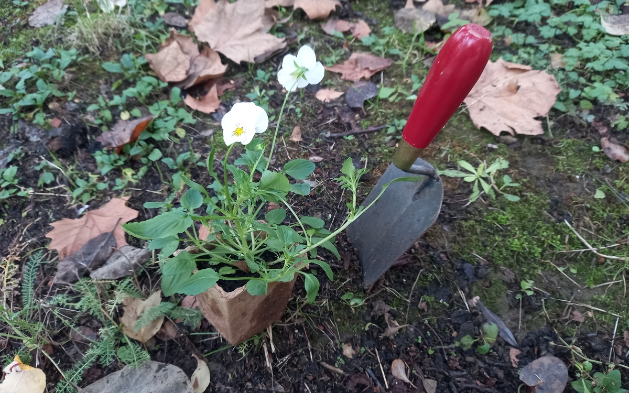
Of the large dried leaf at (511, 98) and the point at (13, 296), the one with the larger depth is the large dried leaf at (511, 98).
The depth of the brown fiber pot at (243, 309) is 350 mm.
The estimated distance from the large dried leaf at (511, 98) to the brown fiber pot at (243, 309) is 418 mm.
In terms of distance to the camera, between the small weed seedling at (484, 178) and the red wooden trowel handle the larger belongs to the small weed seedling.
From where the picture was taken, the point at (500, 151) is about 531 mm away.
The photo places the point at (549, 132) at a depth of 539 mm.
